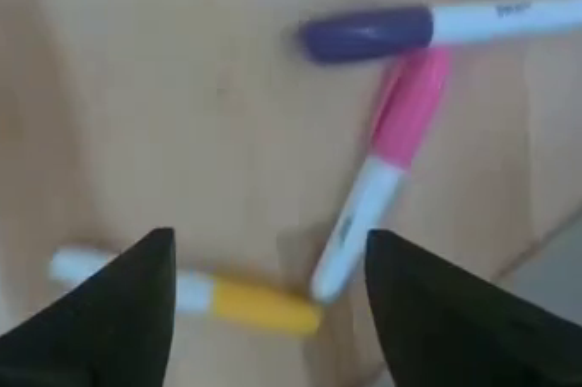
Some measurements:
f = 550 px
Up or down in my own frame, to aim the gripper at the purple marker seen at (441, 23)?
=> Up
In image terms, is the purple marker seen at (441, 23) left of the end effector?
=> Nope
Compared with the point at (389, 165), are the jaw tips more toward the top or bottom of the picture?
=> Bottom
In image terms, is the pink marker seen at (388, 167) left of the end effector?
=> Nope
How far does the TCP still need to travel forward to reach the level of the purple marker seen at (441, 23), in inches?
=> 2.6 inches
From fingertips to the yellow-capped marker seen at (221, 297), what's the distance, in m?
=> 0.076 meters
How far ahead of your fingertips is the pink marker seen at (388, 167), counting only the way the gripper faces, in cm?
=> 6.7 centimeters
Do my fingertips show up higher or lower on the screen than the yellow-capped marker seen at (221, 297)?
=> Higher
